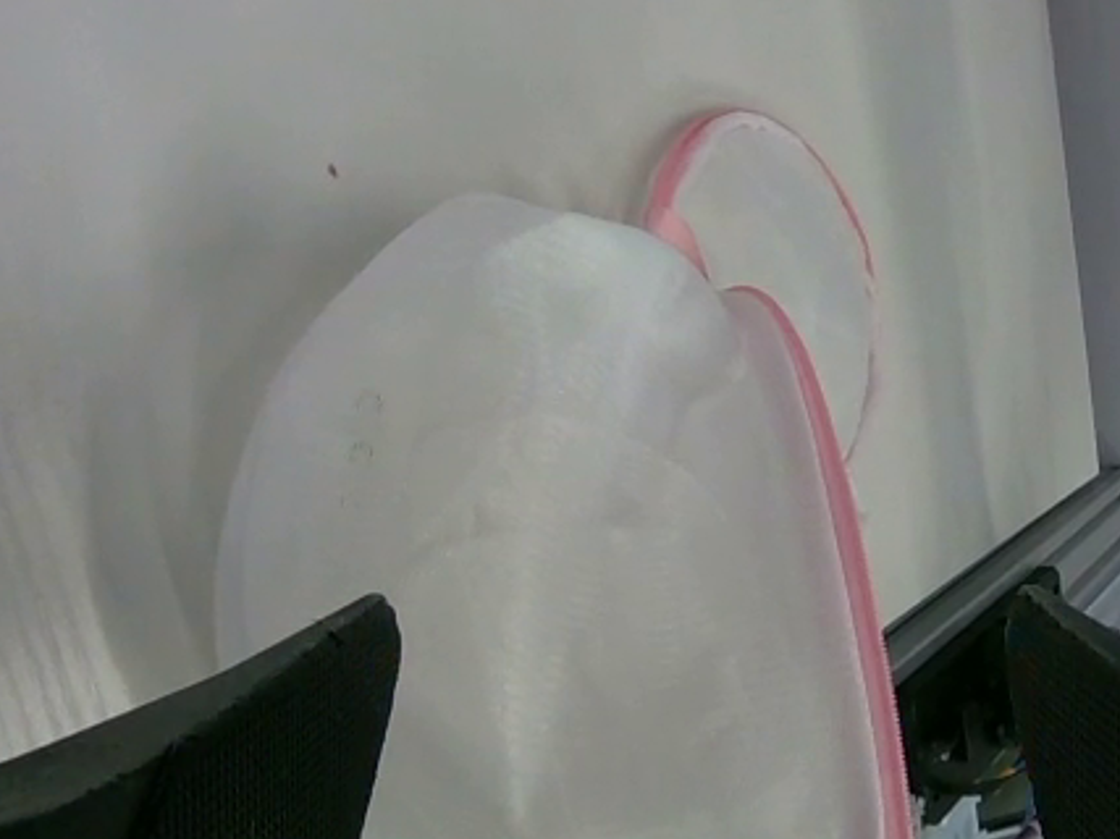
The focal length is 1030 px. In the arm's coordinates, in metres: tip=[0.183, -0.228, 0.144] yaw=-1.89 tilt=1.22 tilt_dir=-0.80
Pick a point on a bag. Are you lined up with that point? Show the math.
Bag: pixel (560, 638)
Going straight down, the gripper lands at: (231, 608)
Offset right in the image ~ 0.023 m
Offset up in the image ~ -0.006 m
Image right, in the arm's axes = (cos(yaw), sin(yaw)) = (cos(-1.89), sin(-1.89)) = (-0.314, -0.949)
Image up, in the arm's axes = (-sin(yaw), cos(yaw)) = (0.949, -0.314)
Move = offset right * image right + offset up * image up = 0.023 * (-0.314, -0.949) + (-0.006) * (0.949, -0.314) = (-0.013, -0.020) m
Goal = tip + move = (0.183, -0.228) + (-0.013, -0.020) = (0.170, -0.248) m
Distance to move = sqrt((-0.013)**2 + (-0.020)**2) = 0.024 m
Lined up (within 0.02 m)? 0.024 >= 0.02, so no
